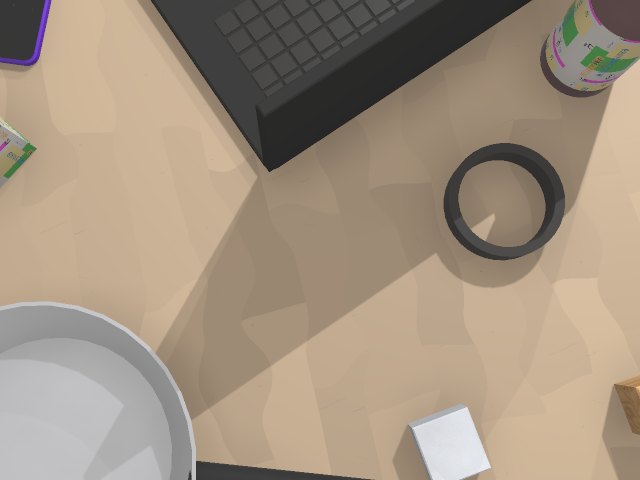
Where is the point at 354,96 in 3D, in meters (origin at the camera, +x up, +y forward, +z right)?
(0.099, 0.459, 0.024)

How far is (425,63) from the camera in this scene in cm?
52.5

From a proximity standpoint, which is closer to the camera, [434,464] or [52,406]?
[434,464]

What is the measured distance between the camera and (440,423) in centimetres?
49.7

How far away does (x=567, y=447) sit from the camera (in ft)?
1.71

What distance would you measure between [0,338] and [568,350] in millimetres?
447

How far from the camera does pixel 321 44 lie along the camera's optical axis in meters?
0.56

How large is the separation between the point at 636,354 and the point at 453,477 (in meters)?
0.18

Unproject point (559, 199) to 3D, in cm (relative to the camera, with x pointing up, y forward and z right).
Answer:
(3.2, 52.4, 18.8)

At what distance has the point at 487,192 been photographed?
1.806 feet

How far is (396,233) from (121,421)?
264 millimetres

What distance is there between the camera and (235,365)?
20.95 inches

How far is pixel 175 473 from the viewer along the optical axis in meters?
0.51

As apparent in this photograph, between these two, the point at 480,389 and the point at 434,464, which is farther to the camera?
the point at 480,389

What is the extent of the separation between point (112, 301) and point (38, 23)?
24.6 centimetres

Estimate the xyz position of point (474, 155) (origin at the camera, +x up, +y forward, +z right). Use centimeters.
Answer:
(6.7, 53.0, 12.3)

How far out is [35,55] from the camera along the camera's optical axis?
0.56 m

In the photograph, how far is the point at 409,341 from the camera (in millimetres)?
534

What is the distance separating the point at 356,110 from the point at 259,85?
86mm

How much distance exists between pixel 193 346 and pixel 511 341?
254 millimetres
